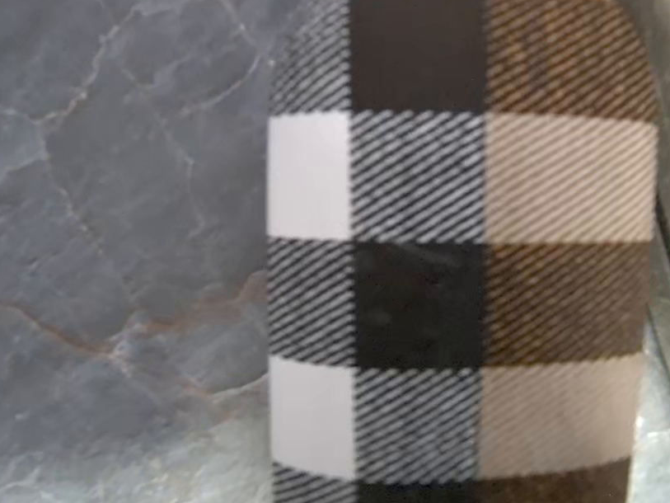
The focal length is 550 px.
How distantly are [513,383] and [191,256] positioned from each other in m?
0.069

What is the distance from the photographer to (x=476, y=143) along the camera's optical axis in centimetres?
7.2

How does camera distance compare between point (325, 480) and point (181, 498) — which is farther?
point (181, 498)

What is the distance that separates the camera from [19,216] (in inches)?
4.44

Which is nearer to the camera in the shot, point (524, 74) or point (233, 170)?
point (524, 74)

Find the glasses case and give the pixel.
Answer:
(451,275)

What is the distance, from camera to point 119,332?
116 millimetres

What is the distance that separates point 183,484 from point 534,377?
0.082m

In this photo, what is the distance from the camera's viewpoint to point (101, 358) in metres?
0.117

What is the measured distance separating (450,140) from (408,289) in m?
0.019

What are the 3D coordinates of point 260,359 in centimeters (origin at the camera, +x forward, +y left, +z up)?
(11.8, 1.5, -2.2)

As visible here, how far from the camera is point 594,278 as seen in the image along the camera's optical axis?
0.246ft

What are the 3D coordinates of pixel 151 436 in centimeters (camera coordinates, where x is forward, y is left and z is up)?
(11.9, 3.8, -3.7)

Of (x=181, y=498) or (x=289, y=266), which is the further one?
(x=181, y=498)

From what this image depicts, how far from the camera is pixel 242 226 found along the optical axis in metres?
0.115

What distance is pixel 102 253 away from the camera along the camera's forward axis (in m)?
0.114

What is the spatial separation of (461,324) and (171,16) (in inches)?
3.04

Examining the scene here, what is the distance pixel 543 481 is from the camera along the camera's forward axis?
0.074 metres
